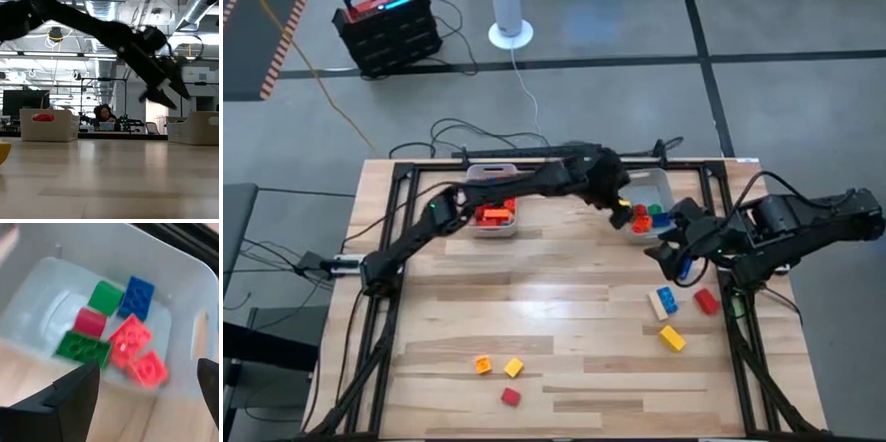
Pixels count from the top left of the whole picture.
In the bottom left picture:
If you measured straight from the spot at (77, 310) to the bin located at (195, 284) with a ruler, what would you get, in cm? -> ~13.3 centimetres
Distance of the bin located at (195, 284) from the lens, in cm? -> 20.6 centimetres or so.
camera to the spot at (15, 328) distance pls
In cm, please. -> It's 20.1 centimetres away.
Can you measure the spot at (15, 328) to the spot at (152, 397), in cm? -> My estimate is 15.7 centimetres.
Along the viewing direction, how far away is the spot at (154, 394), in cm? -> About 21.2 centimetres.
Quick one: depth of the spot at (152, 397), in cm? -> Roughly 21.1 centimetres from the viewpoint.
